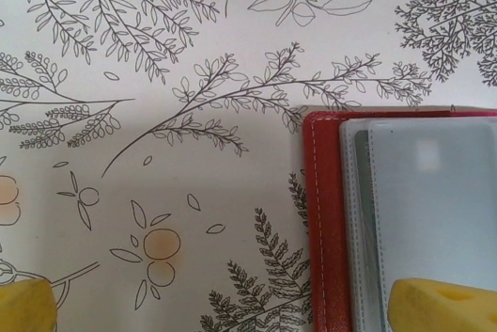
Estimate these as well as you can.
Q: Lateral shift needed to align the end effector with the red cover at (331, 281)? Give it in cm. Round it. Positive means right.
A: +3
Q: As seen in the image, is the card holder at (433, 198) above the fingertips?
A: Yep
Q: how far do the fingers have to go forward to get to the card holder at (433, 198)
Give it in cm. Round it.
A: 5
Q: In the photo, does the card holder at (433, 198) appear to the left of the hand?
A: Nope
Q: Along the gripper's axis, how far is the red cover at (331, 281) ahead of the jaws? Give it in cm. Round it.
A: 3
